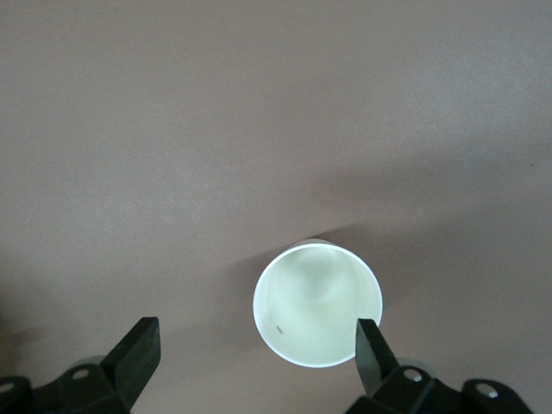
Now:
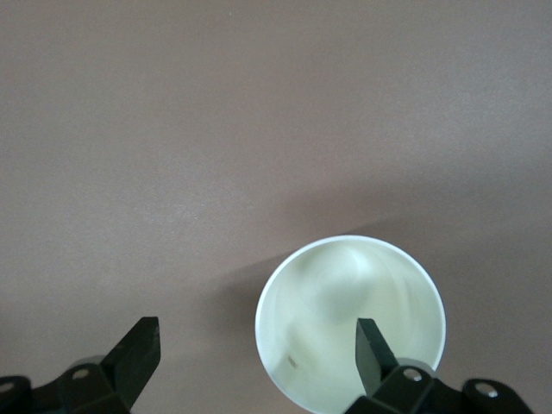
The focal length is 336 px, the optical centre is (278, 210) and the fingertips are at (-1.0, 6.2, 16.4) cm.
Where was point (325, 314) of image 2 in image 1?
[306, 295]
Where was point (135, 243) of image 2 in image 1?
[159, 240]
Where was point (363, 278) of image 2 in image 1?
[335, 268]
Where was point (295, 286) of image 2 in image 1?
[284, 275]
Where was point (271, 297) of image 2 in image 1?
[264, 283]
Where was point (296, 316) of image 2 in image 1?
[284, 296]
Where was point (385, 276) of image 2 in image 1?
[350, 268]
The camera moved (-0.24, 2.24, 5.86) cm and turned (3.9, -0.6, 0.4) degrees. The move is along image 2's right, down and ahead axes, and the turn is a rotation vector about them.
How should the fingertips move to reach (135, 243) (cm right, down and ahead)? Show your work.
Same point in image 1: (159, 240)
Lens distortion: small
Without the rotation = (159, 240) rotated by (-3.9, 0.6, -0.4) degrees = (162, 264)
Parallax in x = 162 - 135 = 27 px
Pixels from centre = 162 - 278 = -116 px
Depth = (focal length * move right - pixels from centre * move ahead) / parallax = (336 * (-0.24) - (-116) * 5.86) / 27 = (-80.64 - (-679.76)) / 27 = 599.12 / 27 = 22.2 cm
Right of the camera = (x - centre x) * depth / focal length = (135 - 278) * 22.2 / 336 = -9.4 cm
Down from the camera = (y - centre y) * depth / focal length = (243 - 210) * 22.2 / 336 = 2.2 cm
Offset = (right, down, depth) - fingertips = (-9.4, 2.2, 22.2) - (-1.0, 6.2, 16.4) = (-8.4, -4.0, 5.8) cm
Between the fingers? no
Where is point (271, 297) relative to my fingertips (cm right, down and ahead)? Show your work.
Same point in image 1: (264, 283)
Lens distortion: small, but there's too little parallax to triangulate reliably
Estimated depth ~ 17.1 cm
Right of the camera = (x - centre x) * depth / focal length = (271 - 278) * 17.1 / 336 = -0.4 cm
Down from the camera = (y - centre y) * depth / focal length = (297 - 210) * 17.1 / 336 = 4.4 cm
Offset = (right, down, depth) - fingertips = (-0.4, 4.4, 17.1) - (-1.0, 6.2, 16.4) = (0.6, -1.8, 0.7) cm
Between the fingers? maybe
